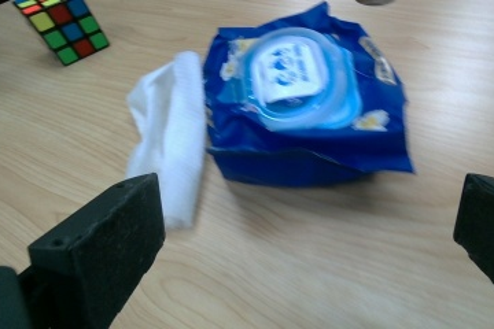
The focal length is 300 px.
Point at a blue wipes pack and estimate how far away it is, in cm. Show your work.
Pixel: (305, 96)
Edges: (207, 105), (401, 86)
Apparent span = sqrt((401 - 207)**2 + (105 - 86)**2) = 195 px
True span ~ 14.0 cm
Distance = focal length * true span / apparent span = 300 * 14.0 / 195 = 21.5 cm
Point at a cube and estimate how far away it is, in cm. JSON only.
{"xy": [61, 18], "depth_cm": 30.5}
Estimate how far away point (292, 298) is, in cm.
15.3
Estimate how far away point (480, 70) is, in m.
0.257
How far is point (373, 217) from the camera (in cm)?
17.8
